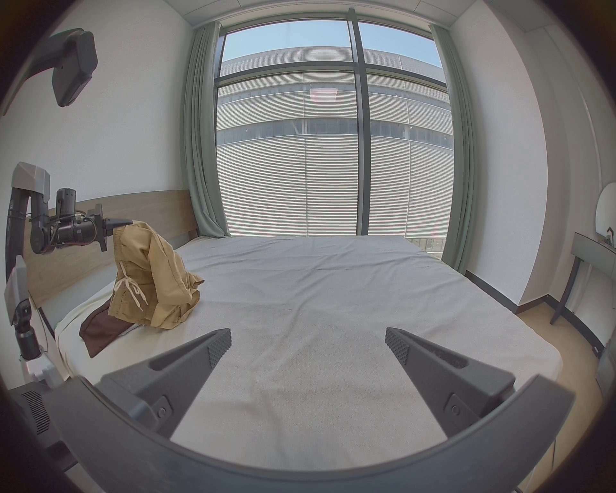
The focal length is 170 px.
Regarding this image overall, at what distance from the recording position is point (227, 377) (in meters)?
0.29

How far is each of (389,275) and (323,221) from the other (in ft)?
3.13

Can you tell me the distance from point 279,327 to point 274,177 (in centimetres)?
134.1

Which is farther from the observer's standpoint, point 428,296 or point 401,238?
point 401,238

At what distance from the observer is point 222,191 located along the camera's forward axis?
146.1 cm

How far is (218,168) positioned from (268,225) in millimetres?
750

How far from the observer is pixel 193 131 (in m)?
1.12

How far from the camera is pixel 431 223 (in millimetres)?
1409

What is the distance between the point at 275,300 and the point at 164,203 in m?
1.27

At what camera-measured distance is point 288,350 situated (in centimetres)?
37.1

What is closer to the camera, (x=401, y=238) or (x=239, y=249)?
(x=239, y=249)

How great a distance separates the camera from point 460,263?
1.29 metres

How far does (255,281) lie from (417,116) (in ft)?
6.34

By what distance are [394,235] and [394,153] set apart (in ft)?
2.47

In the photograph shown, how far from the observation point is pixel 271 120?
129.1 cm

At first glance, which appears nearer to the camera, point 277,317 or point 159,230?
point 277,317

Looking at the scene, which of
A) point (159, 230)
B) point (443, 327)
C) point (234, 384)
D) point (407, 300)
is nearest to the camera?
point (234, 384)

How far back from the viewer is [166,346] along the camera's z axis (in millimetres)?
336

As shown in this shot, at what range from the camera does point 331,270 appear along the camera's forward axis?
801 mm

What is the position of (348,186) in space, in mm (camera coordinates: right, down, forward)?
(383, -558, 1472)

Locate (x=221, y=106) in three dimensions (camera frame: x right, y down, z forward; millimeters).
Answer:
(-865, -1398, 1235)

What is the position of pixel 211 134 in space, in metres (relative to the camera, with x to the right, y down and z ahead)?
(-0.862, -1.009, 1.185)

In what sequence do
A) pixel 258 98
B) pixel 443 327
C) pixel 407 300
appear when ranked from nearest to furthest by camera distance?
pixel 443 327
pixel 407 300
pixel 258 98
